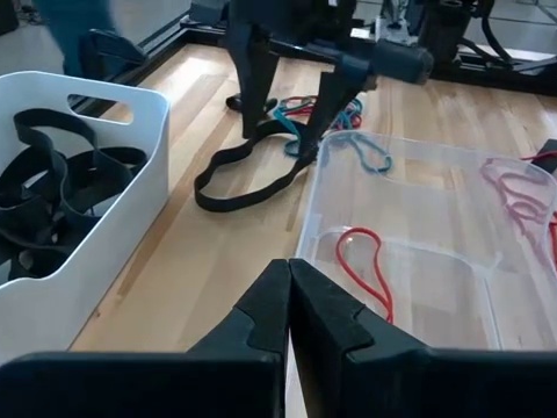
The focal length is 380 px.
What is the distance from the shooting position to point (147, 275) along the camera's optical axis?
24.7 centimetres

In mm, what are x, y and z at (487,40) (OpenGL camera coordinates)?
(277, 224, -513)

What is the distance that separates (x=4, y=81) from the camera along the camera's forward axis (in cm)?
26.6

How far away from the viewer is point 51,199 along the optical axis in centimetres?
25.2

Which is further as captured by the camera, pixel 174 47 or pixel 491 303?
pixel 174 47

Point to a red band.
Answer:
[364, 261]

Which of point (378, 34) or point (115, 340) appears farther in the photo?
point (378, 34)

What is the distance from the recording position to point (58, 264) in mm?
218

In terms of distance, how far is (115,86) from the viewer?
270 millimetres

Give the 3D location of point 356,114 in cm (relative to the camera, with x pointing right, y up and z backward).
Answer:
(8.8, 10.7, -43.3)

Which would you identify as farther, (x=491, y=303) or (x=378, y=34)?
(x=378, y=34)

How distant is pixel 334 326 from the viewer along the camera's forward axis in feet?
0.219

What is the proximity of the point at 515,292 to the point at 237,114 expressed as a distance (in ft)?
1.002

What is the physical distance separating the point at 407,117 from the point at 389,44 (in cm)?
22.2

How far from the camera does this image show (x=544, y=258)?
29.1 cm

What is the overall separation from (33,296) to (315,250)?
0.180m

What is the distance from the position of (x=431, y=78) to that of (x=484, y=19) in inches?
3.48

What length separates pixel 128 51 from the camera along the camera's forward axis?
0.446m
